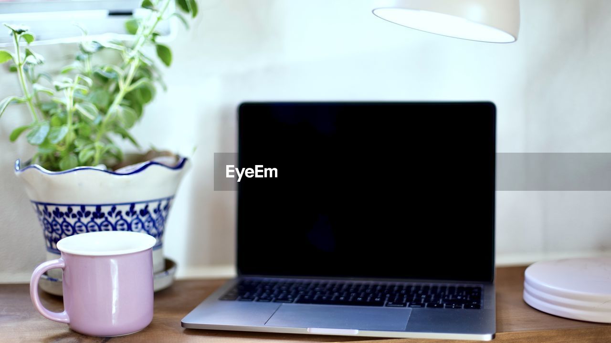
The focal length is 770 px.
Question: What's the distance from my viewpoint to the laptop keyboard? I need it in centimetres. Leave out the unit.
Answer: 80.8

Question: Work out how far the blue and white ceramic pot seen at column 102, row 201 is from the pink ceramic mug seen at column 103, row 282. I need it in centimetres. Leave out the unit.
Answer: 11.1

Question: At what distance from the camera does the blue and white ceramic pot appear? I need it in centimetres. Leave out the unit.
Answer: 78.3

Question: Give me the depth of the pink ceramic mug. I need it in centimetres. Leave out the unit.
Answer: 70.1

